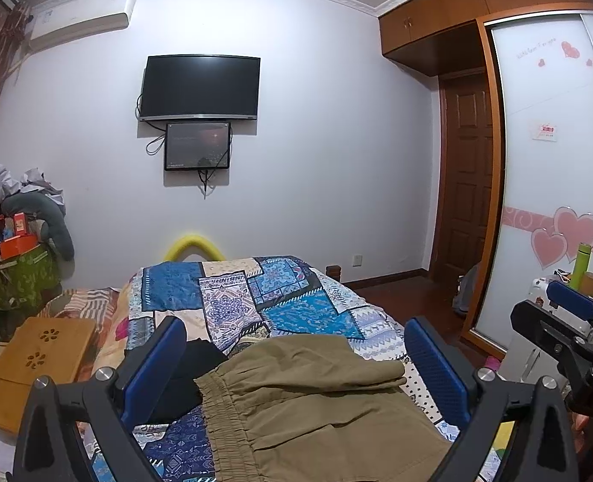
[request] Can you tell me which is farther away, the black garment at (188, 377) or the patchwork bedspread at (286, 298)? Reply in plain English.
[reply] Between the black garment at (188, 377) and the patchwork bedspread at (286, 298), the greater distance from the camera belongs to the patchwork bedspread.
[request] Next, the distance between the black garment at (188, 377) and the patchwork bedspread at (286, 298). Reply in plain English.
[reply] The Euclidean distance from the black garment at (188, 377) to the patchwork bedspread at (286, 298) measures 42.6 centimetres.
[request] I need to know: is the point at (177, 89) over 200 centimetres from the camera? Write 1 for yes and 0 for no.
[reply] 0
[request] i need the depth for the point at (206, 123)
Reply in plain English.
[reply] The distance from the camera to the point at (206, 123) is 139.0 centimetres.
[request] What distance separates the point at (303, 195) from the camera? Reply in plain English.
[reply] The point at (303, 195) has a depth from the camera of 182.3 centimetres.
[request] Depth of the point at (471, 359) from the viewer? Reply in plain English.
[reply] The point at (471, 359) lies at roughly 117.8 centimetres from the camera.
